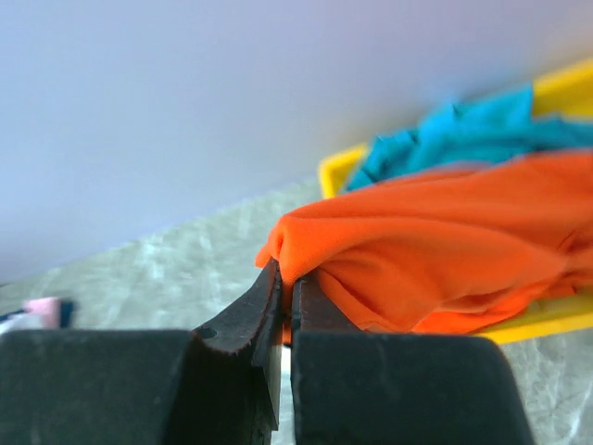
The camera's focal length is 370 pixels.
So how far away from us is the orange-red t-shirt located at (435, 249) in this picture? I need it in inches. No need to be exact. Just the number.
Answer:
7
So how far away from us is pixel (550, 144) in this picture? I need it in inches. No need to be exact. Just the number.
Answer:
15
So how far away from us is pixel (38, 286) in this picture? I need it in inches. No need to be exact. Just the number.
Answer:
28
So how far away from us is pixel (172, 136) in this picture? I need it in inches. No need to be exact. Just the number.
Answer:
16
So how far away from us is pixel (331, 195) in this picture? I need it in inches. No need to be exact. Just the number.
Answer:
17
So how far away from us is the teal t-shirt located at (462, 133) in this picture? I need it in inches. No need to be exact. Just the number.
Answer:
15
